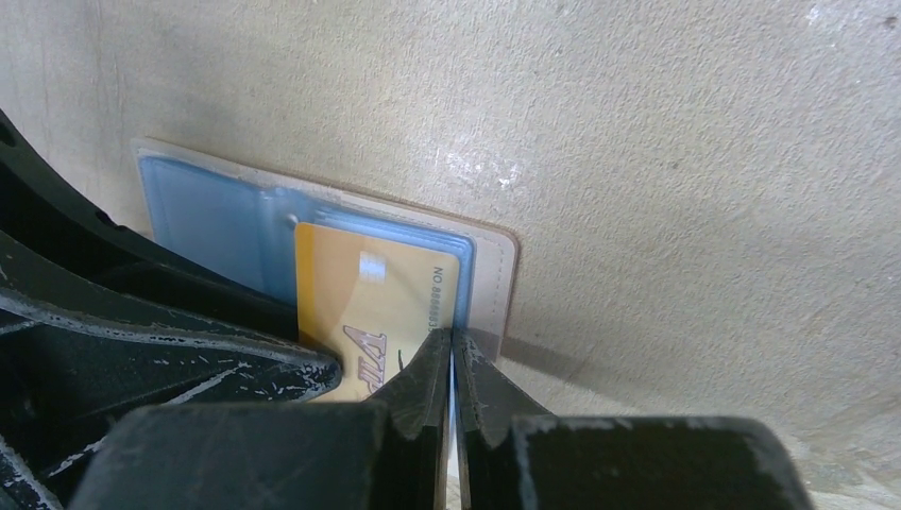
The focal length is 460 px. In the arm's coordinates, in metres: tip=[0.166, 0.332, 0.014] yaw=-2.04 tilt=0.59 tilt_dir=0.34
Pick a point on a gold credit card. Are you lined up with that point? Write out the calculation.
Gold credit card: at (376, 284)
Where the gripper would land: (462, 332)
Gap right in the image ~ -0.026 m
Gap up in the image ~ 0.016 m
Image right, in the arm's axes = (cos(yaw), sin(yaw)) = (cos(-2.04), sin(-2.04)) = (-0.452, -0.892)
Image up, in the arm's axes = (-sin(yaw), cos(yaw)) = (0.892, -0.452)
Move = gap right * image right + gap up * image up = -0.026 * (-0.452, -0.892) + 0.016 * (0.892, -0.452) = (0.026, 0.016) m
Target = tip + move = (0.166, 0.332) + (0.026, 0.016) = (0.192, 0.348) m
Distance to move = sqrt(0.026**2 + 0.016**2) = 0.031 m
Lined up (within 0.02 m)? 0.031 >= 0.02, so no
